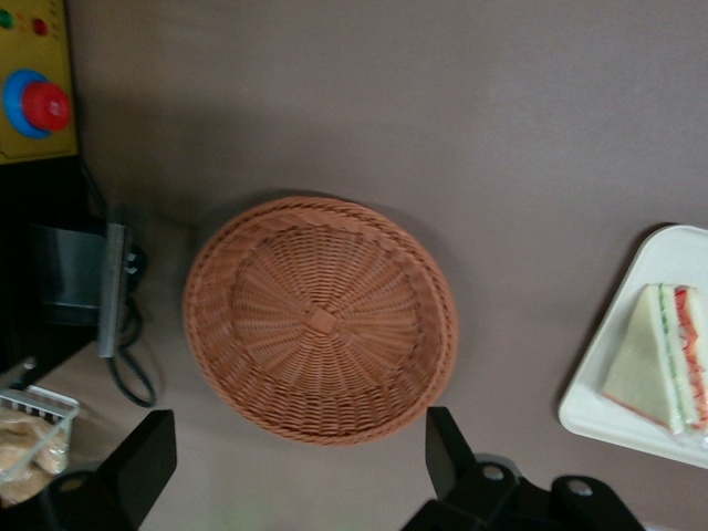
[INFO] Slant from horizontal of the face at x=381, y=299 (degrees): 3°
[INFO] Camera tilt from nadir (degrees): 21°
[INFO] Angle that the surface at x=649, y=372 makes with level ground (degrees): 84°
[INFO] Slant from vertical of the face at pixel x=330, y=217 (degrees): 31°
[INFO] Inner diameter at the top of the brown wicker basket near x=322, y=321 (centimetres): 27.4 cm
